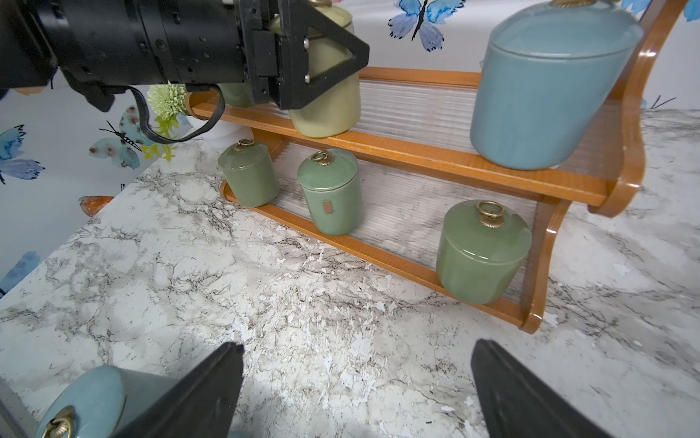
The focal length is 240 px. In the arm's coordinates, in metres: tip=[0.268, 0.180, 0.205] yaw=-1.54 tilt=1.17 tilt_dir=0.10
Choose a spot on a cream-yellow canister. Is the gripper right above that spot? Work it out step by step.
Cream-yellow canister: pixel (329, 110)
Where the gripper would land: (390, 409)
Gap right in the image ≈ -0.031 m
Gap up in the image ≈ 0.205 m
Image right, in the arm's axes = (cos(yaw), sin(yaw)) = (cos(-1.54), sin(-1.54)) = (0.031, -1.000)
Image up, in the arm's axes = (-sin(yaw), cos(yaw)) = (1.000, 0.031)
Move = gap right × image right + gap up × image up = -0.031 × (0.031, -1.000) + 0.205 × (1.000, 0.031) = (0.204, 0.037) m
Goal = tip + move = (0.268, 0.180) + (0.204, 0.037) = (0.472, 0.217) m
Distance to move = √(0.204² + 0.037²) = 0.207 m
Lined up (within 0.02 m)? 0.207 ≥ 0.02, so no
